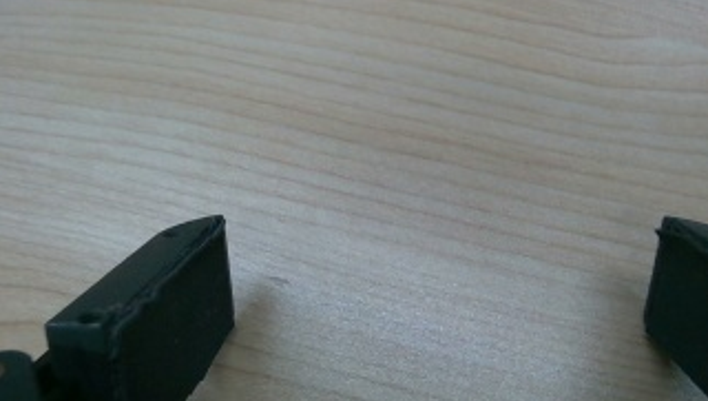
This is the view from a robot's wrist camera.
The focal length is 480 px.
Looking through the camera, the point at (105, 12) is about 15.1 cm away.
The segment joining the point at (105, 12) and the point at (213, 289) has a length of 11.2 cm.
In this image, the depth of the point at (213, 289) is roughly 8.0 cm.
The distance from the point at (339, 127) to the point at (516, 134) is 4.5 cm.
